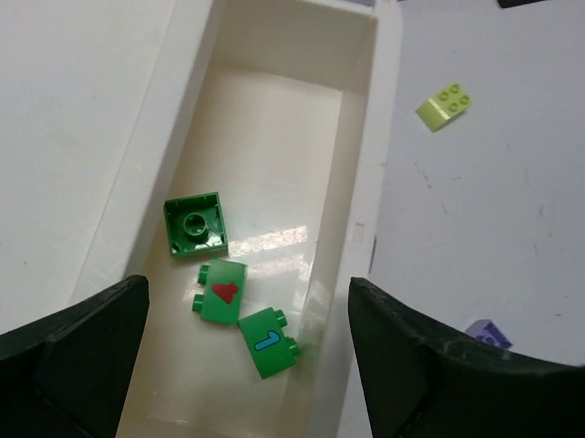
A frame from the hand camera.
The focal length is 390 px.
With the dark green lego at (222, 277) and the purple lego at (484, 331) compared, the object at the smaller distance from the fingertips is the dark green lego.
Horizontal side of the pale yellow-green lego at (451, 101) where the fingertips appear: left
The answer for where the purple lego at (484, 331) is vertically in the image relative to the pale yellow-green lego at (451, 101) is down.
